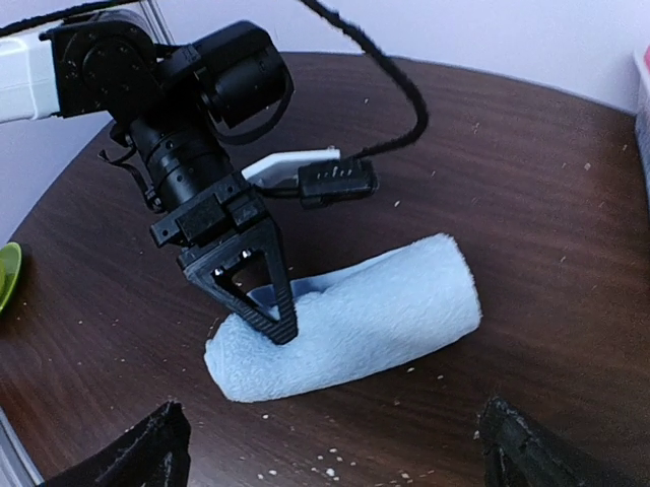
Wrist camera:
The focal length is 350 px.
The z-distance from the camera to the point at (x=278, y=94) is 0.23 meters.
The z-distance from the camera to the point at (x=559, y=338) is 0.21 meters.
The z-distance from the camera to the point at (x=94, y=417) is 0.24 meters.
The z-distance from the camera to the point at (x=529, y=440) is 0.06 meters.
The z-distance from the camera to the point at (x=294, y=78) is 0.48 meters.
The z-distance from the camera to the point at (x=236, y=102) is 0.22 meters.
